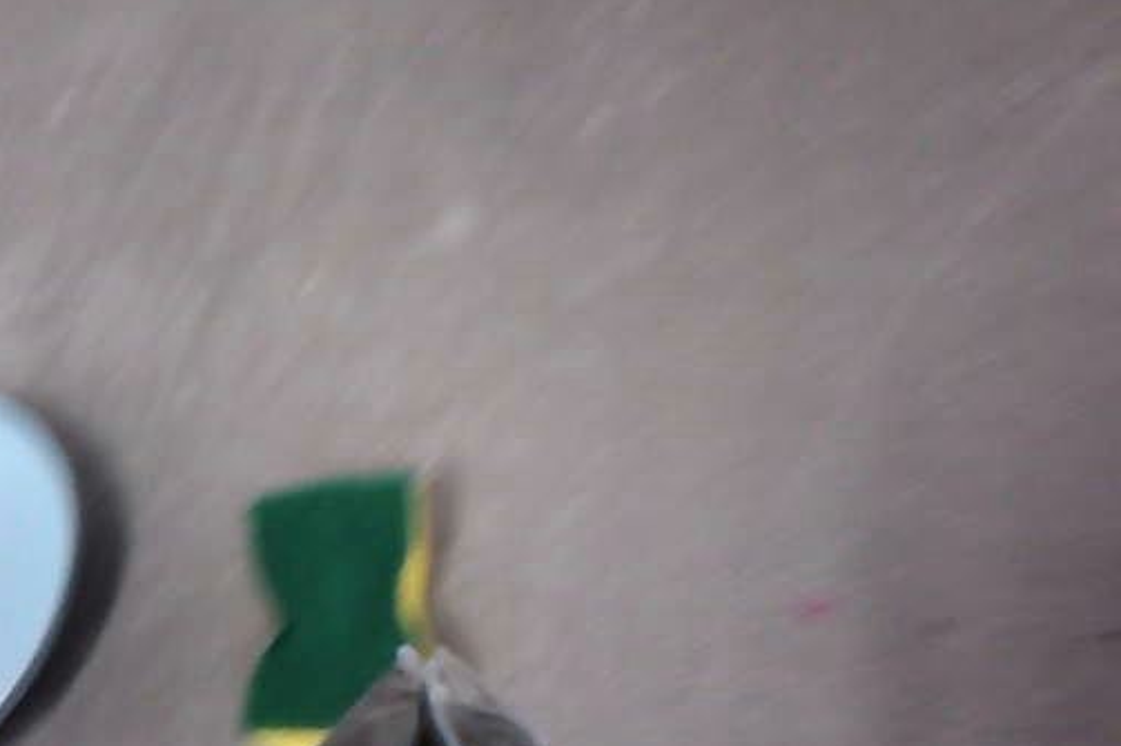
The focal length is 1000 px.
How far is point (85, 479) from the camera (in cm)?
46.8
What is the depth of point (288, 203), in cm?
51.8
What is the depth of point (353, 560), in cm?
37.5
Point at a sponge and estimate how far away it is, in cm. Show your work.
Position in the image: (342, 542)
Opposite edges: (279, 617), (429, 617)
Size in the image = 429 − 279 = 150 px
Physical size ≈ 5.6 cm
Distance from the camera = focal length × physical size / size in the image = 1000 × 5.6 / 150 = 37.3 cm
